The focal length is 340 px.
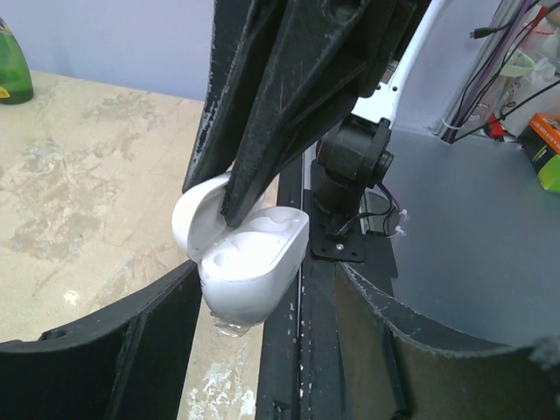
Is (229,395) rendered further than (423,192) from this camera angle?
No

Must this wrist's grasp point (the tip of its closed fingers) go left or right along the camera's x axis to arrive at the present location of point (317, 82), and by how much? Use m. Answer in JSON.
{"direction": "right", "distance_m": 0.019}

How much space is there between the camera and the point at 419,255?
464 millimetres

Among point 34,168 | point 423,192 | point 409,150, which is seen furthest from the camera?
point 409,150

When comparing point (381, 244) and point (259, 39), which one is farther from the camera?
point (381, 244)

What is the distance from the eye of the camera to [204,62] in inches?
25.10

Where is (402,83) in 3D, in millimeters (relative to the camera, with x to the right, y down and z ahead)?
(130, -143, 376)

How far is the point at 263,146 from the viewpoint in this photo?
0.11m

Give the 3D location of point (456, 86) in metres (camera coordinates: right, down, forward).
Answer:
(0.328, -0.243, 0.650)

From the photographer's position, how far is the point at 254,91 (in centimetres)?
11.3

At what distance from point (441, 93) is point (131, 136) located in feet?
1.89

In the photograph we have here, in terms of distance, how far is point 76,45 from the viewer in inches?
24.91

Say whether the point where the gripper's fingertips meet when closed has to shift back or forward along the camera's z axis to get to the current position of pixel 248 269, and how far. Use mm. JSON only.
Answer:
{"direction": "back", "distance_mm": 44}

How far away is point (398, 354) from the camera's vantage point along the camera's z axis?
0.216ft

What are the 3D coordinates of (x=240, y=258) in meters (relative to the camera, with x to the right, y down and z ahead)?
(-0.015, 0.015, 0.110)

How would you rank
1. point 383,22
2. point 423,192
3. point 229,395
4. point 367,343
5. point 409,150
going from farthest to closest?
point 409,150 > point 423,192 > point 229,395 > point 383,22 > point 367,343

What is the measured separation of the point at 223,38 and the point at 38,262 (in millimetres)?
379

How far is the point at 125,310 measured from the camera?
87 mm

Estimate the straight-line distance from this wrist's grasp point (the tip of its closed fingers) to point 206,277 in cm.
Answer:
4.8

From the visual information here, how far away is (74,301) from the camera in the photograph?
0.34 meters

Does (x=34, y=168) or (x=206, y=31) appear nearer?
(x=34, y=168)

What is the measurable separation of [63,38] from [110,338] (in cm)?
75.5

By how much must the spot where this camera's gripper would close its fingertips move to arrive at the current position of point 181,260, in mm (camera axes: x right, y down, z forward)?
(-114, 32, 253)

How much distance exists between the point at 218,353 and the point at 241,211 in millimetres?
259

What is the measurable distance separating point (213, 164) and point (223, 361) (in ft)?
0.88

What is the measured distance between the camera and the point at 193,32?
23.72 inches

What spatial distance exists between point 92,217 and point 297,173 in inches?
11.82
